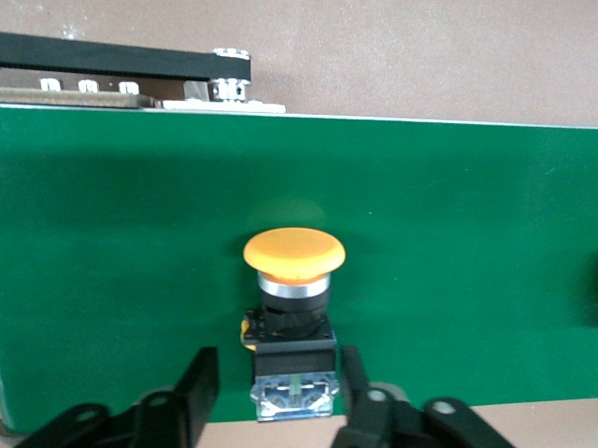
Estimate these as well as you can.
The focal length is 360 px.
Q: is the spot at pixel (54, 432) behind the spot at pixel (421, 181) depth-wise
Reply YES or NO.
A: NO.
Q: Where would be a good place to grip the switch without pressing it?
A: By the sides of its body, not the cap
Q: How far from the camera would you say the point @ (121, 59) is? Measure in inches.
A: Around 5.8 inches.
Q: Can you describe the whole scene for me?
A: A push-button switch with a yellow-orange cap lies on a smooth green surface, with black gripper fingers on either side of its clear lower end. Along the top edge there is a black bar with metal fasteners, and a brownish surface lies beyond the green one.
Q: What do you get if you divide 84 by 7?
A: Dividing 84 by 7 gives 12.
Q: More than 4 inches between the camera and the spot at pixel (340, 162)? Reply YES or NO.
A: YES.
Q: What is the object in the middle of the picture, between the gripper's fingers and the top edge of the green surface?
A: A mushroom-head push-button switch
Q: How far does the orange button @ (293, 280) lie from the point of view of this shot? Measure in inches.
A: Around 5.5 inches.
